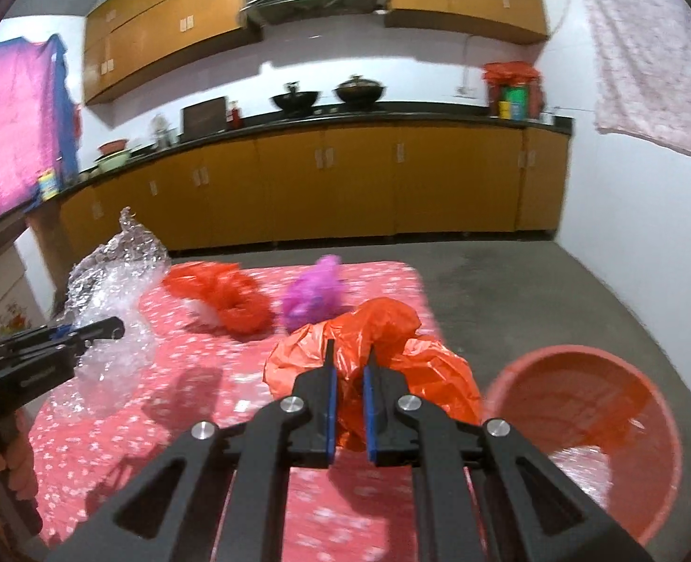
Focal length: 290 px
* **shallower of the point at [289, 264] and the point at [149, 420]:** the point at [149, 420]
* **measured distance the point at [321, 510] to the point at [295, 48]:** 2.30 m
* **the point at [260, 163] z-depth:** 1.49 m
* **how much farther the point at [556, 132] is than the point at [321, 510]:** 1.06 m
* **real distance the point at [149, 420] to the point at [556, 132]:** 2.08 m
* **the point at [260, 163] to the point at [366, 182] dist:** 0.61 m
* **distance from camera to the point at [366, 182]:** 1.53 m
